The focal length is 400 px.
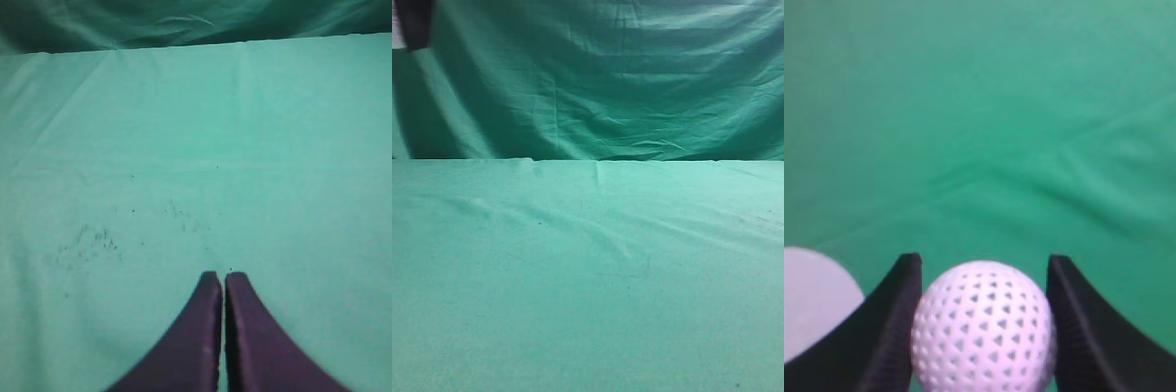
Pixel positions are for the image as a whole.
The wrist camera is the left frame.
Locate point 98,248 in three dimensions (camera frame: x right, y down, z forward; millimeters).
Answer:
(-78, 43, 335)

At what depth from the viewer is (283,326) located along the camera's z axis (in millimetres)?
255

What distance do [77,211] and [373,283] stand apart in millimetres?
257

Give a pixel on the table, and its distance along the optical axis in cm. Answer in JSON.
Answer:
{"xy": [288, 164], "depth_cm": 38.0}

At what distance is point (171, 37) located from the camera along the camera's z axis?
2.272 ft

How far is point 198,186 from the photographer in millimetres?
376

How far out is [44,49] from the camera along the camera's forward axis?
76.2 centimetres

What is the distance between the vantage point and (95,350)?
265mm

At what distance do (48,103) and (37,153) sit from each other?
0.13 metres

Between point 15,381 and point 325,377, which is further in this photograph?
point 15,381

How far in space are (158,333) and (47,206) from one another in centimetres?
18.5

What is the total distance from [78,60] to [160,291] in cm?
52.3

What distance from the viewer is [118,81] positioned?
1.949 feet

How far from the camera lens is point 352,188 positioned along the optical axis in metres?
0.34

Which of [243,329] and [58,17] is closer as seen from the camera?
[243,329]

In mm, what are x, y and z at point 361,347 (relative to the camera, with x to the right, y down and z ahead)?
(98, 89, 236)

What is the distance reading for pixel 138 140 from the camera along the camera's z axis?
456mm

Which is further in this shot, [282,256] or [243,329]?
[282,256]
